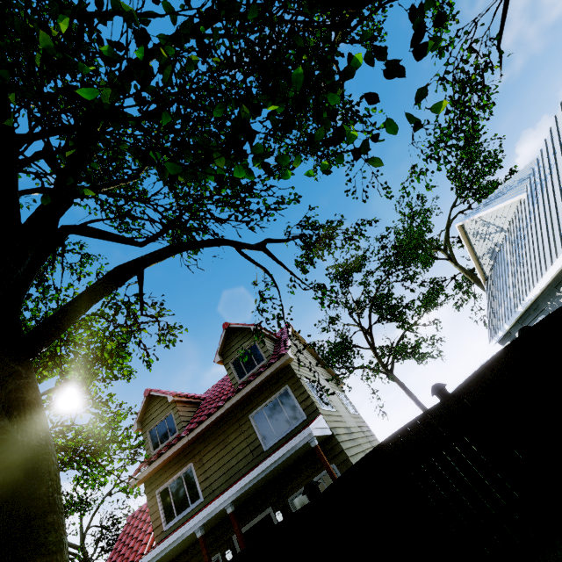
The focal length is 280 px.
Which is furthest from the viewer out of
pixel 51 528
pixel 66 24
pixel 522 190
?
pixel 522 190

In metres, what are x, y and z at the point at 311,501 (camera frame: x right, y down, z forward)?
(0.52, 3.77, 4.80)

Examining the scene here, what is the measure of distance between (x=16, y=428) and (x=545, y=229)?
14939 millimetres

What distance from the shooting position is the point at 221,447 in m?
11.0

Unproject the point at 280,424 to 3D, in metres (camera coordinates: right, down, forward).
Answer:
(-0.02, 5.36, 10.48)

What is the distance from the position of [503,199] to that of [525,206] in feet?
6.54

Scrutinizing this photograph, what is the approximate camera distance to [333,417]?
433 inches

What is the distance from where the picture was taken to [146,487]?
11.7 metres

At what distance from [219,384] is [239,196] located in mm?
11388

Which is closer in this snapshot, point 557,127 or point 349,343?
point 557,127

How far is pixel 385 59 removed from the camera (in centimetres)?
269

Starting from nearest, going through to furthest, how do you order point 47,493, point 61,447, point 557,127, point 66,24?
point 66,24
point 47,493
point 557,127
point 61,447

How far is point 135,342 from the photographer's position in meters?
8.56

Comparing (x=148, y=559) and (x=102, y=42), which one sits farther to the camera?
(x=148, y=559)

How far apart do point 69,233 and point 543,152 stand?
15.5 metres

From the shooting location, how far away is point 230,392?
11.6m

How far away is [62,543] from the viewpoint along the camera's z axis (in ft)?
9.39

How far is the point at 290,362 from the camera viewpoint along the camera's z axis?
11211mm

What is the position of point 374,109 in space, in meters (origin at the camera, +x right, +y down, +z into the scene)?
(2.74, -5.03, 8.23)

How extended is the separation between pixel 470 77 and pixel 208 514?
48.6 feet

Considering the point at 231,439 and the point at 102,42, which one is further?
the point at 231,439

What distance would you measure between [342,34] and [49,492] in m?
12.8

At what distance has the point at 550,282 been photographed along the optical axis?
11008 millimetres
